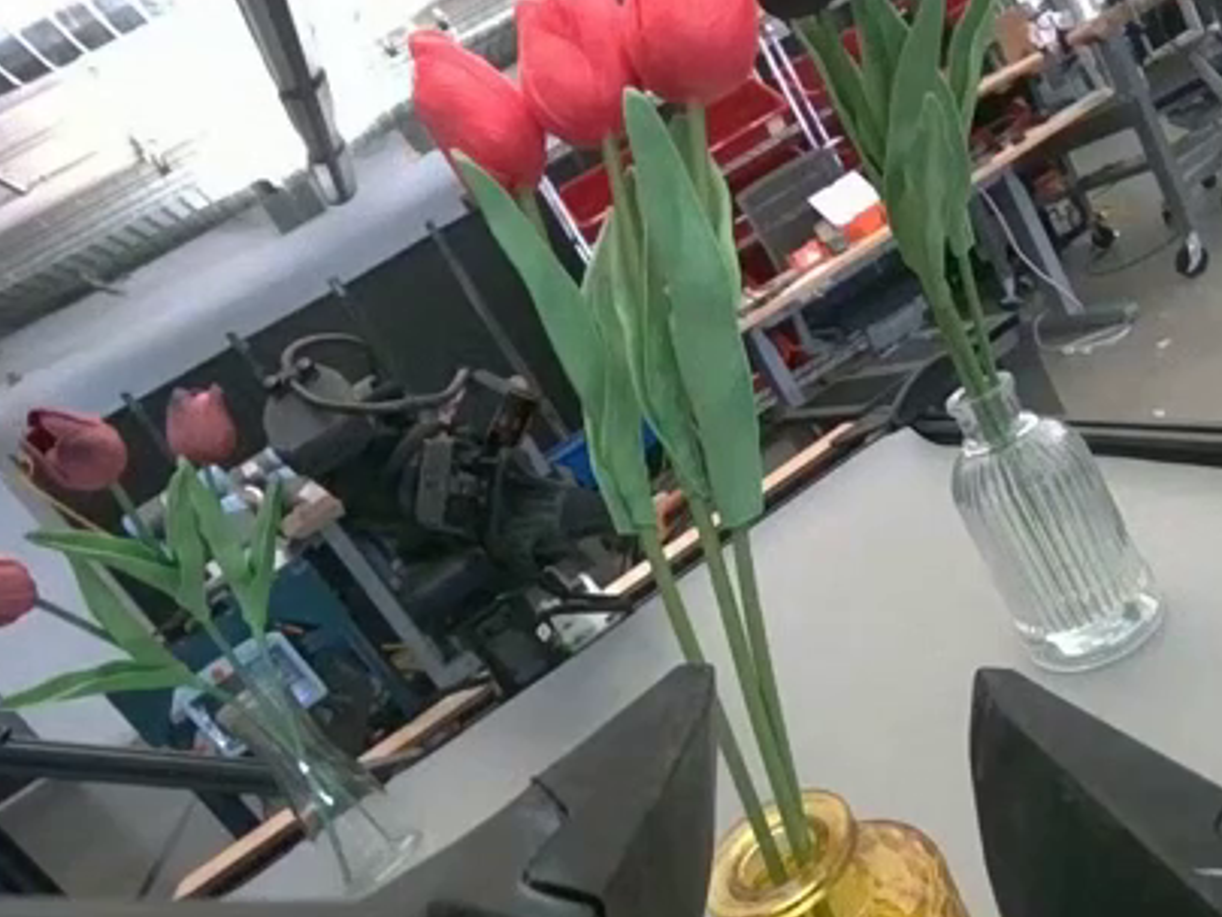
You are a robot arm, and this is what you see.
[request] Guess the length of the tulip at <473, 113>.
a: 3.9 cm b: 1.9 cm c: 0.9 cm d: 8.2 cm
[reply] a
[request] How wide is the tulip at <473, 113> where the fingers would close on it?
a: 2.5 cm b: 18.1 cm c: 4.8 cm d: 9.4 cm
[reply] a
